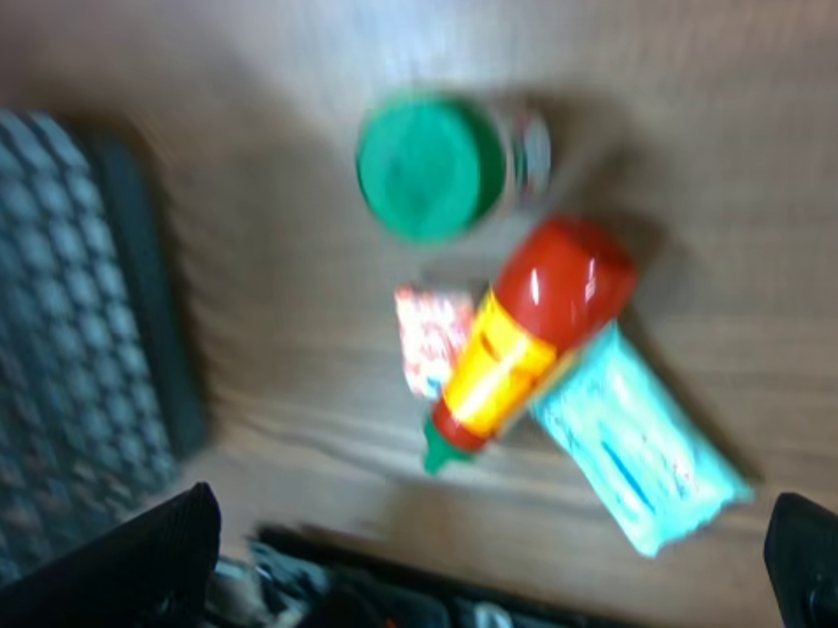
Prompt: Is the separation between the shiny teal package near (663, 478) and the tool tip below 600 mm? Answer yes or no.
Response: Yes

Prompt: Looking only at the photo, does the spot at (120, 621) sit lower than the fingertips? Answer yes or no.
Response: Yes.

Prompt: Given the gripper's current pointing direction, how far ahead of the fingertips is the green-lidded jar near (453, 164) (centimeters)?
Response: 17.4 cm forward.

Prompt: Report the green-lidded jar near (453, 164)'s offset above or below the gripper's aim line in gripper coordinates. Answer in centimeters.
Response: 2.7 cm up.

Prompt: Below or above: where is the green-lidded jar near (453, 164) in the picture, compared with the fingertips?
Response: Above.

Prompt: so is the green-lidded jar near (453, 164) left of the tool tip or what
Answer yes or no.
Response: Yes

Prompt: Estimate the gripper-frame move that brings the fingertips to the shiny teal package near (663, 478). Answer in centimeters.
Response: 9.2 cm right, then 14.0 cm down, then 17.3 cm forward.

